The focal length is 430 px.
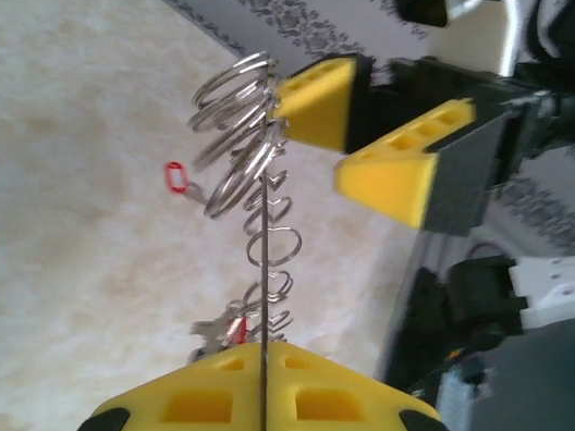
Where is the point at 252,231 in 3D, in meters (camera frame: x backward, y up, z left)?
(-0.522, -0.019, 0.043)

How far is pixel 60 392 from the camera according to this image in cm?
35.0

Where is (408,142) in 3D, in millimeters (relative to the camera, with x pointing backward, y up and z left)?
(-180, 31, -50)

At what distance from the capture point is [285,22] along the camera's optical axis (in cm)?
71.9

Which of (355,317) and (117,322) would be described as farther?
(355,317)

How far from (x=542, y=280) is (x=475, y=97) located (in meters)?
0.327

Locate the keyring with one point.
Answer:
(297, 250)

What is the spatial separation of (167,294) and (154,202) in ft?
0.368

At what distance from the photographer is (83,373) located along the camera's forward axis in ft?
1.197

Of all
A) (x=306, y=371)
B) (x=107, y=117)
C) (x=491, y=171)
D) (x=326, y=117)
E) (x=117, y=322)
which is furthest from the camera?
(x=107, y=117)

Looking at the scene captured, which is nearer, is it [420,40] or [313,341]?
[313,341]

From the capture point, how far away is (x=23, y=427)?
1.068 feet

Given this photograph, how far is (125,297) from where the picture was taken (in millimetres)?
416

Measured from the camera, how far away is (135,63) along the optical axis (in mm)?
589

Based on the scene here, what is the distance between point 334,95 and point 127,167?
1.076 feet

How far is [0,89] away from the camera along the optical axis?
0.467 metres

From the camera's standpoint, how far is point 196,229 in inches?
19.53

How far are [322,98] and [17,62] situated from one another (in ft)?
1.466
